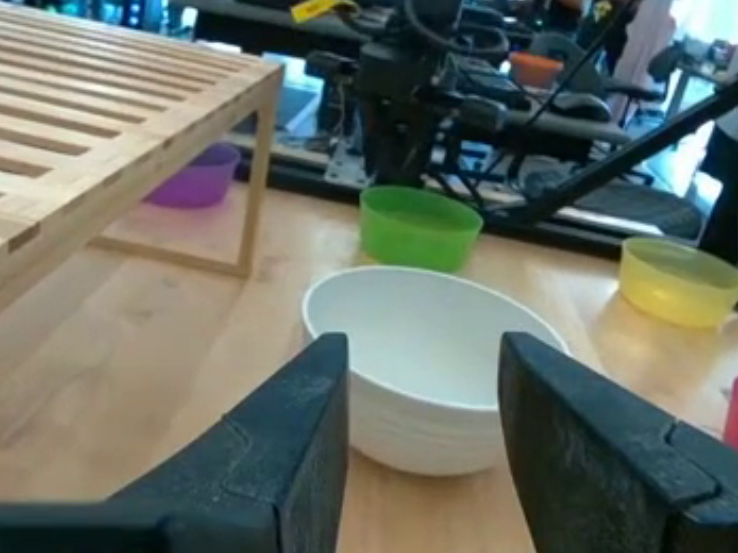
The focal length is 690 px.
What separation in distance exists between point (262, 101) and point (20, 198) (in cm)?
26.6

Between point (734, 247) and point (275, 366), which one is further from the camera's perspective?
point (734, 247)

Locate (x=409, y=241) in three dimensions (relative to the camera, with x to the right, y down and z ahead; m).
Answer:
(0.035, -0.031, 0.604)

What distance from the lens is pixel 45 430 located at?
34.4cm

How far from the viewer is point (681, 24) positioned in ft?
13.095

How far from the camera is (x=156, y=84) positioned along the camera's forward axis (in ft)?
1.133

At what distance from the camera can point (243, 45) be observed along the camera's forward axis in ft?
3.649

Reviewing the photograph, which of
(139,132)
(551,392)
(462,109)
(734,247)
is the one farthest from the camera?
(734,247)

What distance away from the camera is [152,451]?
1.133 ft

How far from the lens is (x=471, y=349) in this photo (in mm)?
421

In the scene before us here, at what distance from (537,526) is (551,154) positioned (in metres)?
1.153

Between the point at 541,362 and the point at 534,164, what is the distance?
1146 mm

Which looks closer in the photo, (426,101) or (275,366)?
(275,366)

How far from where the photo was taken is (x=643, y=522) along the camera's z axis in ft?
0.205

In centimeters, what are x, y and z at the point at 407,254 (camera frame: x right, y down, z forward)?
(3.4, -2.0, 61.1)

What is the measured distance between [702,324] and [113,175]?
57.6 cm

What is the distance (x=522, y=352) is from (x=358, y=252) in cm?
54.0

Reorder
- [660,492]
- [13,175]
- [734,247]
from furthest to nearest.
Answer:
[734,247] > [13,175] > [660,492]

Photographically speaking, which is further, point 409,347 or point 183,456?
point 409,347

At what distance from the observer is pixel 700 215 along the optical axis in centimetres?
86.0

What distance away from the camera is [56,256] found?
0.640ft

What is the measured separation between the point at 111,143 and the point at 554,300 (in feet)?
1.516

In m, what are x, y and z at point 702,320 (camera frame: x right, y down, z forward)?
(0.308, 0.040, 0.637)
